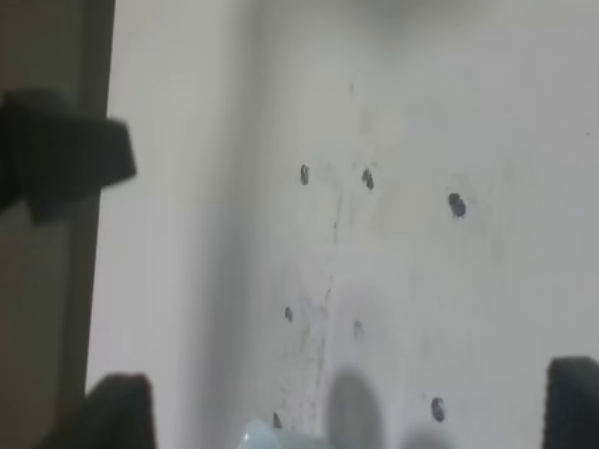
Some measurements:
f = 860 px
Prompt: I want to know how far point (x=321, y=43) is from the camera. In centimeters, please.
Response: 44.0cm

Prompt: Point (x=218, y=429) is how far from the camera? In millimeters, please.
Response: 559mm

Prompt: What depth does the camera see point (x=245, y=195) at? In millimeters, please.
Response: 525mm

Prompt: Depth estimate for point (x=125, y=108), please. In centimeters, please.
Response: 76.1cm

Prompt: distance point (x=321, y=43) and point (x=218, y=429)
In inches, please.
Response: 10.3in

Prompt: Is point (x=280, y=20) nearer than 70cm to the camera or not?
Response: yep

